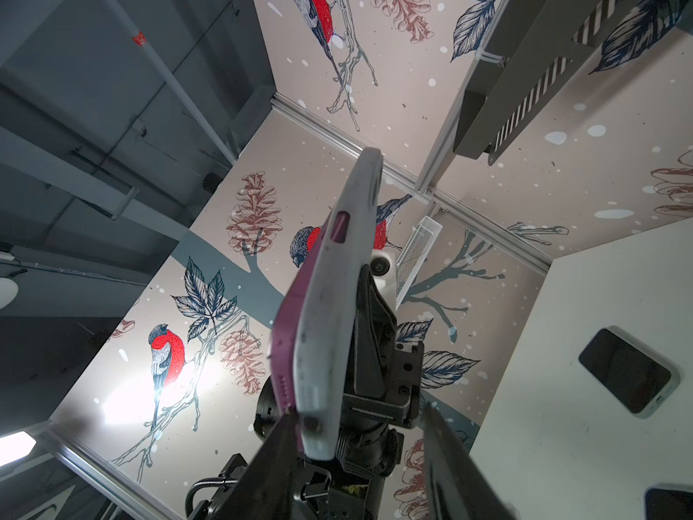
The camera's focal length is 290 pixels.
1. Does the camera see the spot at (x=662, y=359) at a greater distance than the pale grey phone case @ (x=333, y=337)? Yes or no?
yes
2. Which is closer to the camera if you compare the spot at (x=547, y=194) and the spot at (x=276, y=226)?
the spot at (x=547, y=194)
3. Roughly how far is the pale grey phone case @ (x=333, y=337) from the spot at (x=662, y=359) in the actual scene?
about 0.546m
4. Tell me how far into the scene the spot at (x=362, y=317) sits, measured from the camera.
about 0.182m
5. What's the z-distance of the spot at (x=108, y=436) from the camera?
about 0.780m
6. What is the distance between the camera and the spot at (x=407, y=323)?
about 0.823m
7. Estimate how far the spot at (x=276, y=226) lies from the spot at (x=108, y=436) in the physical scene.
about 0.658m
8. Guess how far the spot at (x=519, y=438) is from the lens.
about 0.561m
